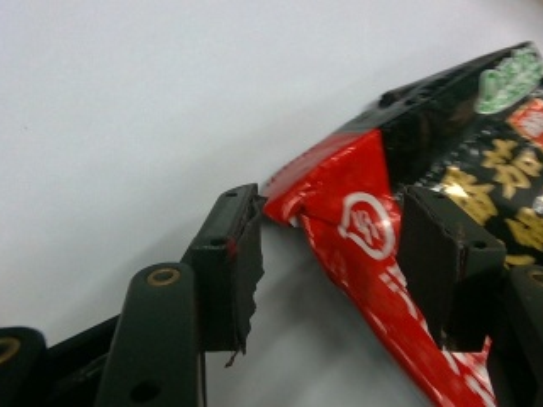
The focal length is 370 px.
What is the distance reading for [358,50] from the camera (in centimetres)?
19.0

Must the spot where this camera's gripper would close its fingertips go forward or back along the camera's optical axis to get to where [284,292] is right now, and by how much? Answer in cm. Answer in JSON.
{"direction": "forward", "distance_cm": 2.7}

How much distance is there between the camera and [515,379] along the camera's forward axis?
63 mm

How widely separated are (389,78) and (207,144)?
9.8cm

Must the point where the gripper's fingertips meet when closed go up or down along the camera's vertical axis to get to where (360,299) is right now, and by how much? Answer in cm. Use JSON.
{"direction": "down", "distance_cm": 2.0}

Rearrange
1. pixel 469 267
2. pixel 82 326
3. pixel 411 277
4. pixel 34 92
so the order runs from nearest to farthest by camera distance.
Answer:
pixel 469 267
pixel 411 277
pixel 82 326
pixel 34 92

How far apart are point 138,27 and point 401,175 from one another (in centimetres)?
14.8

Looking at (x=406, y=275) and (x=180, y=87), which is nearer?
(x=406, y=275)

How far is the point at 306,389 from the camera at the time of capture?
126mm

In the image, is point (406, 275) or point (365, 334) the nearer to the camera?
point (406, 275)

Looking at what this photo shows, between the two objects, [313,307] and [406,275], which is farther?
[313,307]

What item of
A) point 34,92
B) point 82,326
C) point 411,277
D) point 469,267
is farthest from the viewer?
point 34,92

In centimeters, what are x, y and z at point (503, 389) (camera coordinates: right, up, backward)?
(4.3, -3.5, -6.6)

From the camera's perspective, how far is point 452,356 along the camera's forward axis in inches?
3.75

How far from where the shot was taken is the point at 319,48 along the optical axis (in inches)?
7.45

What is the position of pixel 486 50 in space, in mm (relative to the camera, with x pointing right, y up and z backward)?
(120, 86, -197)

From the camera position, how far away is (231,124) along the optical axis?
0.548 feet

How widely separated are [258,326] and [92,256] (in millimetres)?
66

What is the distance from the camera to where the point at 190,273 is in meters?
0.07

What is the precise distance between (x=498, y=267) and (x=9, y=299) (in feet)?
0.49

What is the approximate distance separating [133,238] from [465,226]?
116 mm

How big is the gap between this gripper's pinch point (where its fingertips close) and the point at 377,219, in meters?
0.02

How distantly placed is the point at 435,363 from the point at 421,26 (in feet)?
0.60

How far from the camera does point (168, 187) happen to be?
153 millimetres

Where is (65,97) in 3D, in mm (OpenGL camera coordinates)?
(-90, 46, -167)

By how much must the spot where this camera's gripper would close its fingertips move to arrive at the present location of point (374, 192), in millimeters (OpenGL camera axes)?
(16, 11, -6)

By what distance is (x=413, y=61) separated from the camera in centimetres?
19.0
